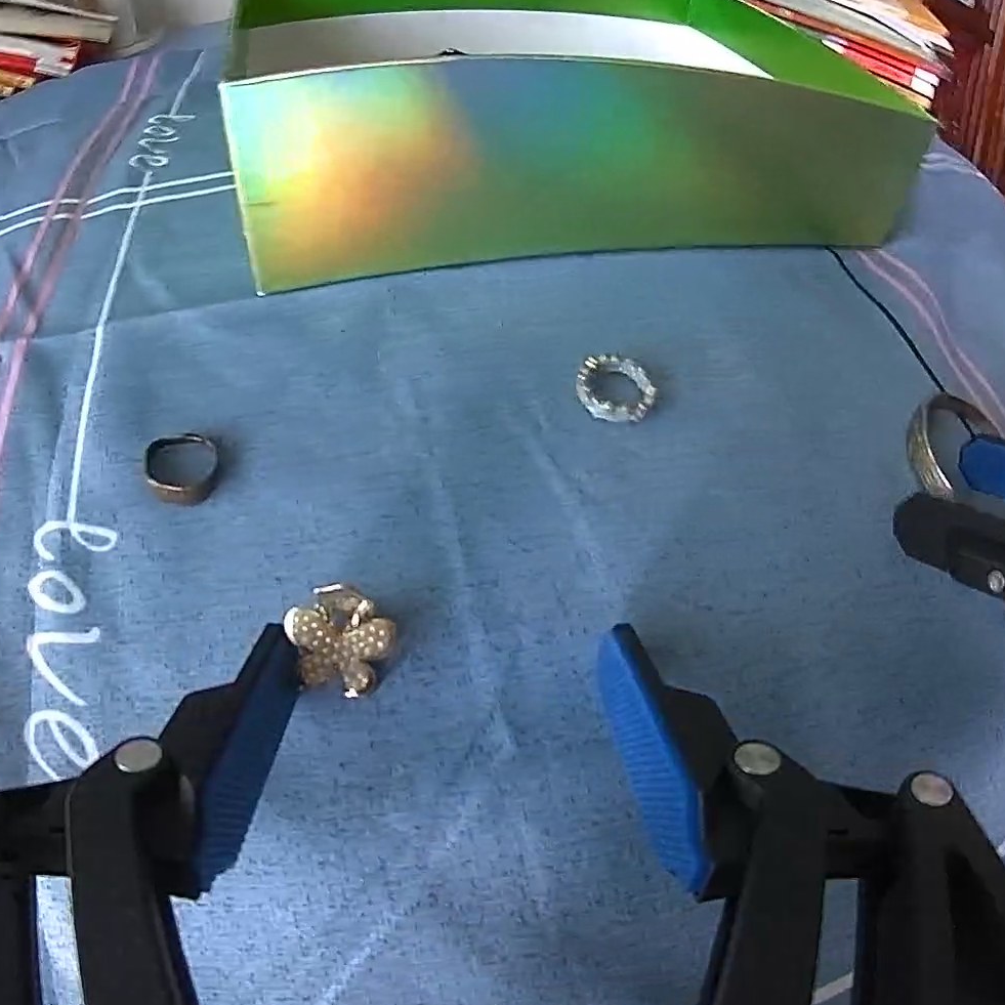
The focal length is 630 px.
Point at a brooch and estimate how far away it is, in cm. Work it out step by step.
Pixel: (341, 641)
Edges: (329, 585), (361, 697)
Apparent size = sqrt((361 - 329)^2 + (697 - 585)^2) = 116 px
True size ≈ 2.4 cm
Depth = focal length * true size / apparent size = 630 * 2.4 / 116 = 13.0 cm
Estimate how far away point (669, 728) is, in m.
0.084
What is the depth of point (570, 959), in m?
0.091
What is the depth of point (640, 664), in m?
0.103
